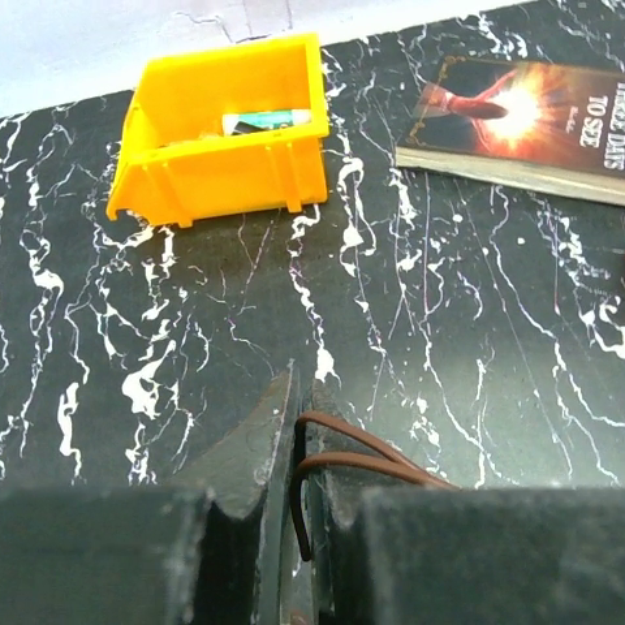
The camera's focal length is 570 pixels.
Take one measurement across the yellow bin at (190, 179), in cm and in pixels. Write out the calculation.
True span ~ 13.5 cm
Edges: (202, 52), (224, 214)
Span in the image = sqrt((224 - 202)**2 + (214 - 52)**2) = 163 px
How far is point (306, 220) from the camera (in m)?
0.442
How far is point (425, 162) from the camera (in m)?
0.444
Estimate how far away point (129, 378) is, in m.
0.390
